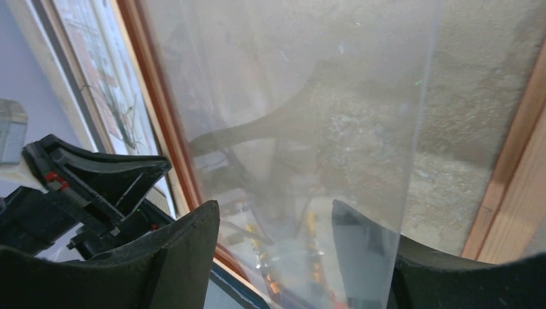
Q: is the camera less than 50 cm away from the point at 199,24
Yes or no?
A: yes
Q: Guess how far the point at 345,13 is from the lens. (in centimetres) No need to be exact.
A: 15 cm
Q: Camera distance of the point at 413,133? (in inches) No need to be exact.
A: 6 in
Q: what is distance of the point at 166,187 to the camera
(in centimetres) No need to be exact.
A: 44 cm
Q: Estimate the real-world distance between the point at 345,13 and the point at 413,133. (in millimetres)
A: 75 mm
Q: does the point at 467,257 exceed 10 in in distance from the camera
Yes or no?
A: no
